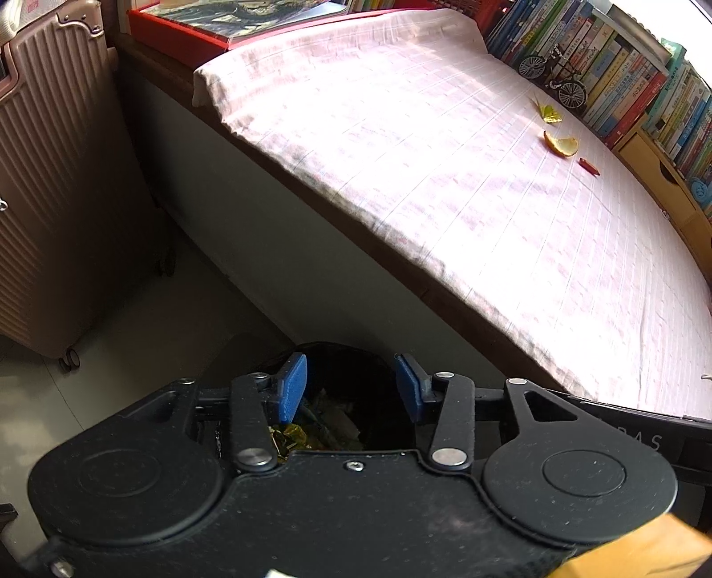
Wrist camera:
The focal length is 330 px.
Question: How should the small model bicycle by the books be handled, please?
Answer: Please grip it gently by its frame, as its thin wheels and other fine parts could bend easily.

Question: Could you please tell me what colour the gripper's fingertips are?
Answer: The gripper's fingertips are blue.

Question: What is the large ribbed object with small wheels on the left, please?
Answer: It is a suitcase.

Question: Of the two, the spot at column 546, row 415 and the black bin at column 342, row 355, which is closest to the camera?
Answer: spot at column 546, row 415

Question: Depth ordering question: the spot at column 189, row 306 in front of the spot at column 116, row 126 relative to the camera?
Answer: nope

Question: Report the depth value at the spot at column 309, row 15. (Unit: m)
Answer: 0.324

